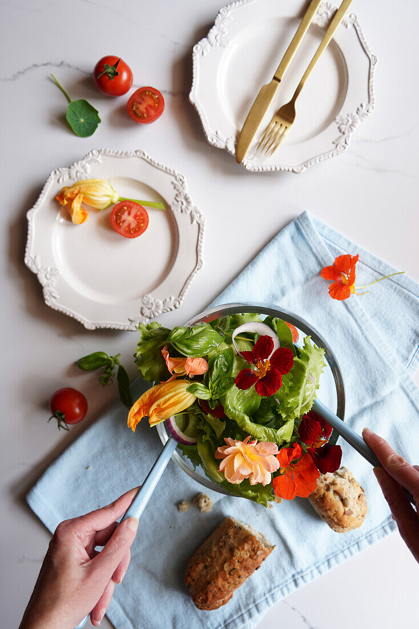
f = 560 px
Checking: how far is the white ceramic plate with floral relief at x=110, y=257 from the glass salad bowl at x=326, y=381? 32 centimeters.
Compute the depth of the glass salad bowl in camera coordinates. 69 centimeters.
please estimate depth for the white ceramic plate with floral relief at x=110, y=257 73 centimeters.
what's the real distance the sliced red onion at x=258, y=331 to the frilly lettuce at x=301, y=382 7 centimeters.
